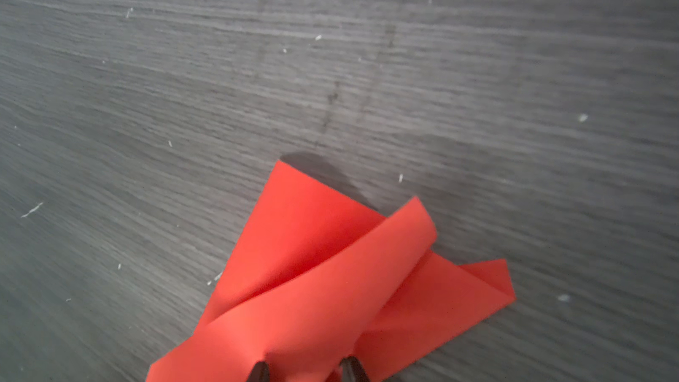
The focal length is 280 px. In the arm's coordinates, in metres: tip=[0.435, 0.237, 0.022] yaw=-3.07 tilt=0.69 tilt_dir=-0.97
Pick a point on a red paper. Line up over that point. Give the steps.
Red paper: at (290, 320)
Where the gripper would land: (306, 370)
Error right in the image: about -0.003 m
Error up in the image: about 0.016 m
Image right, in the arm's axes = (cos(yaw), sin(yaw)) = (cos(-3.07), sin(-3.07)) = (-0.997, -0.072)
Image up, in the arm's axes = (-sin(yaw), cos(yaw)) = (0.072, -0.997)
Move = error right * image right + error up * image up = -0.003 * (-0.997, -0.072) + 0.016 * (0.072, -0.997) = (0.004, -0.016) m
Target = tip + move = (0.435, 0.237) + (0.004, -0.016) = (0.439, 0.221) m
Distance to move = sqrt(0.004^2 + (-0.016)^2) = 0.016 m
Already lined up (within 0.02 m)? 0.016 < 0.02, so yes
